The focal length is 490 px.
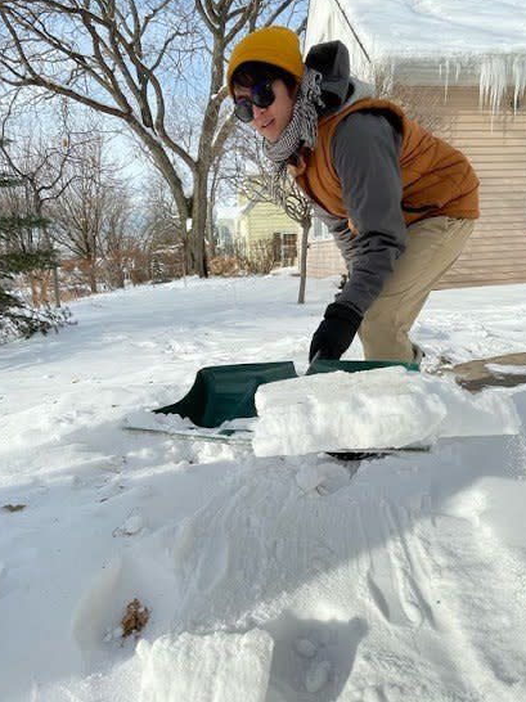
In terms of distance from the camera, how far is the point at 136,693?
993 millimetres

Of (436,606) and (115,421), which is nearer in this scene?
(436,606)

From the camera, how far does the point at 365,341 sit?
2.10 meters

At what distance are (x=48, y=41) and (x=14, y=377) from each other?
37.7ft

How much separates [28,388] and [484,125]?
764cm

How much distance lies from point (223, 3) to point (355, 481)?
51.0 ft

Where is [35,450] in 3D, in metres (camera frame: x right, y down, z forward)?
(-0.96, 0.42, 2.10)

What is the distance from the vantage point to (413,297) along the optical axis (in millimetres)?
2020

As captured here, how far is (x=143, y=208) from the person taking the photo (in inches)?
1273

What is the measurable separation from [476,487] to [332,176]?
113 centimetres

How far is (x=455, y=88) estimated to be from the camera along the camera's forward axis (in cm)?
752

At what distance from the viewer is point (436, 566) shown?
1.22 m

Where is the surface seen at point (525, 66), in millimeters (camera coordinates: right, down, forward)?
(3739, -4057, 6997)

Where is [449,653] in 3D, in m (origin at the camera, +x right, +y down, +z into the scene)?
(0.38, 0.62, 0.99)

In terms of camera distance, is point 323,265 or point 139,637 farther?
point 323,265

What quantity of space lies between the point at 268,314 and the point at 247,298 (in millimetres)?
2269

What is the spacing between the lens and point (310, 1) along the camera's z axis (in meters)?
11.0

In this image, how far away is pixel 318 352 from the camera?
5.26 feet

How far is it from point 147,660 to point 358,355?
2.90m

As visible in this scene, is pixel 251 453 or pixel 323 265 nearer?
pixel 251 453

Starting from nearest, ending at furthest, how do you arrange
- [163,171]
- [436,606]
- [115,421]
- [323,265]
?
1. [436,606]
2. [115,421]
3. [323,265]
4. [163,171]

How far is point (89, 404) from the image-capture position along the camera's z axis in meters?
2.70

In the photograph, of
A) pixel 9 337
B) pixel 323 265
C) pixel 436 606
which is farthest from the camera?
pixel 323 265
